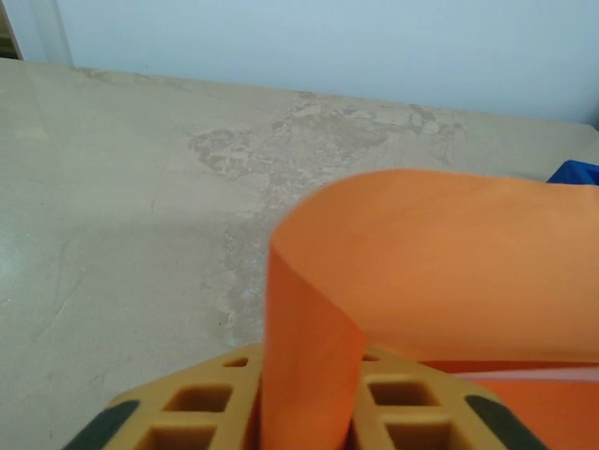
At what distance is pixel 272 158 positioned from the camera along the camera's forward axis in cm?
40.3

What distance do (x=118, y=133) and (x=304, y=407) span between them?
0.403 meters

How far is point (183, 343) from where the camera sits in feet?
0.812

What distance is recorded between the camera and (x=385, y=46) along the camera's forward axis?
0.542 metres

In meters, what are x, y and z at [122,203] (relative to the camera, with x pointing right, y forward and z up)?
(-0.156, 0.320, 0.019)

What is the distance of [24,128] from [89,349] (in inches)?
10.31

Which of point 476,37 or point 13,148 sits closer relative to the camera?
point 13,148

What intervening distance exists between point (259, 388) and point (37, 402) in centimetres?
21.1

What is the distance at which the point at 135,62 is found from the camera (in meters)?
0.515

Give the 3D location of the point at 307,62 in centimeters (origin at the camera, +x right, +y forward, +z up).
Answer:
(1.2, 54.4, 24.3)

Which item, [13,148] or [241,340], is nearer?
[241,340]

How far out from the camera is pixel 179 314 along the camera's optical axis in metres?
0.261

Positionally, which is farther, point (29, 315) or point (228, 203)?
point (228, 203)

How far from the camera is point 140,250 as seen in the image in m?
0.291

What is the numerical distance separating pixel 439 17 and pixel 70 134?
1.658ft

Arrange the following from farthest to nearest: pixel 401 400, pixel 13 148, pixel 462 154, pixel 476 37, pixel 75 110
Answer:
pixel 476 37 → pixel 462 154 → pixel 75 110 → pixel 13 148 → pixel 401 400

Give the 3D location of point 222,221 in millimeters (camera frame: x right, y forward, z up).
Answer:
(-69, 328, 3)

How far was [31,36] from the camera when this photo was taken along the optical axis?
0.480 metres

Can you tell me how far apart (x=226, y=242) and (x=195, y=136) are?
154 mm

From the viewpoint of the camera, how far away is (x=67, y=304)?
0.819 ft

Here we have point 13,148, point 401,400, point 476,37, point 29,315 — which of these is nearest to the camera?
point 401,400

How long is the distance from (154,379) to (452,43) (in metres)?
0.590

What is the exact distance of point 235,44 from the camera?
1.682 ft
